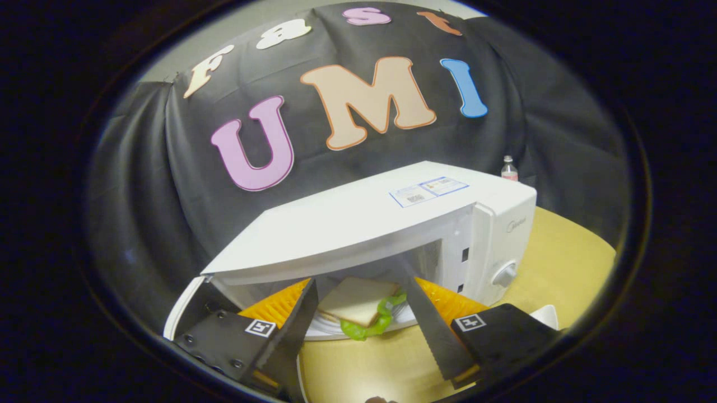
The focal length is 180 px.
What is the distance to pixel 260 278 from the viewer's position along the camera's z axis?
0.150 metres

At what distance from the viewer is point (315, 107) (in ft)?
1.389

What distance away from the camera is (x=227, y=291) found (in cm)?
15.5

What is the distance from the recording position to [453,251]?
165 millimetres

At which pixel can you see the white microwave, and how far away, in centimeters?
[386, 215], 18.1 centimeters

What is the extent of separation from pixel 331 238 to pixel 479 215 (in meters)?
0.147

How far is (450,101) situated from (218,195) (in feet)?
2.928

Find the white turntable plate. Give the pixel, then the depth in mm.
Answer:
(330, 330), 232 mm

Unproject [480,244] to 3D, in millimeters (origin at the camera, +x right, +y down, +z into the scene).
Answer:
(129, 46, 153)

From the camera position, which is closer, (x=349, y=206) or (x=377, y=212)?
(x=377, y=212)

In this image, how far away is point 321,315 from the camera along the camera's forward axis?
10.20 inches

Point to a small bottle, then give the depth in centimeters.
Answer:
(508, 168), 41.5 centimeters

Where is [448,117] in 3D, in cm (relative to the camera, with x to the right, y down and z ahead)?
(29.8, -33.5, 46.7)

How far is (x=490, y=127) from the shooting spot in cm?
48.8

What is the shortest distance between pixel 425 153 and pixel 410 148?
57 millimetres

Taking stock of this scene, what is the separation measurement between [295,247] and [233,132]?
535mm

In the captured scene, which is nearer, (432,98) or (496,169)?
(432,98)

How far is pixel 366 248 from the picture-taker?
0.148m

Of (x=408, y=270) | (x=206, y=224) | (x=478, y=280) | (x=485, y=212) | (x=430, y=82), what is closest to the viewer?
(x=485, y=212)

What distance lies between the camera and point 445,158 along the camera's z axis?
1.710 ft
